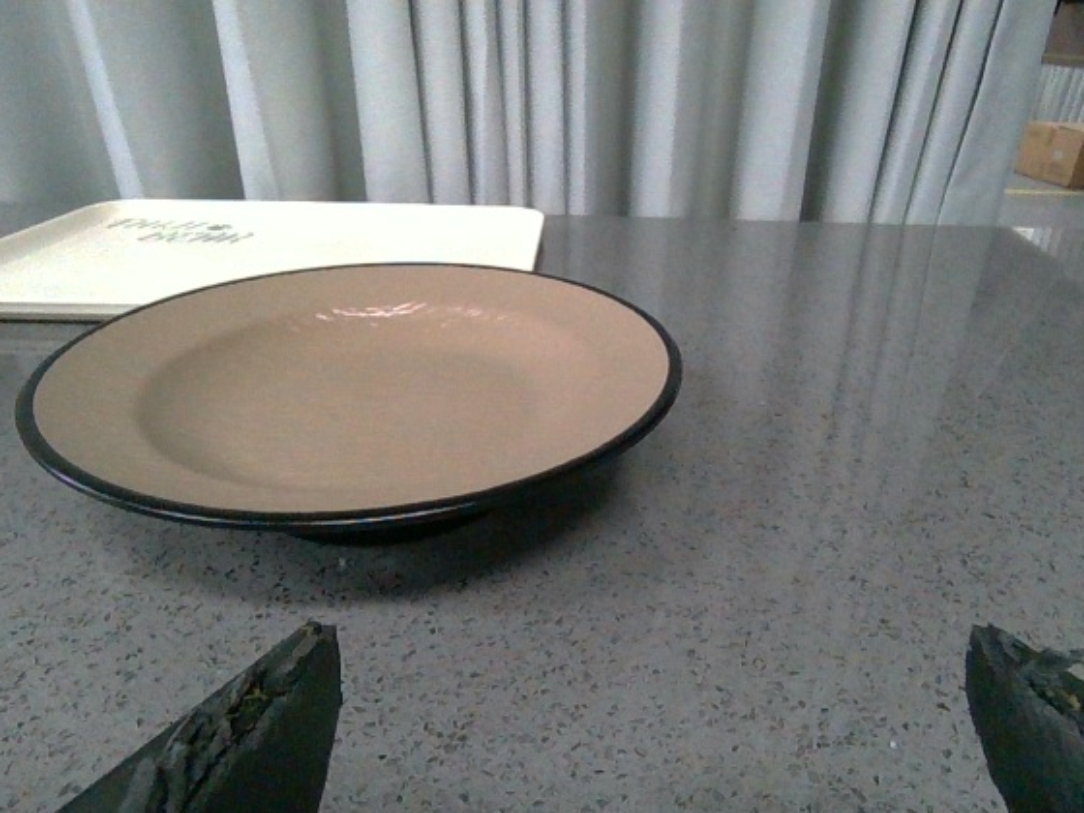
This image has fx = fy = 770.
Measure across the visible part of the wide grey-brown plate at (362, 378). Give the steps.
True size ≈ 20.3 cm
Edges: (18, 403), (672, 403)
Apparent size = 672 - 18 = 654 px
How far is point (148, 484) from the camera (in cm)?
20.3
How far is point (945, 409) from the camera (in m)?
0.366
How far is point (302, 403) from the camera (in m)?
0.311
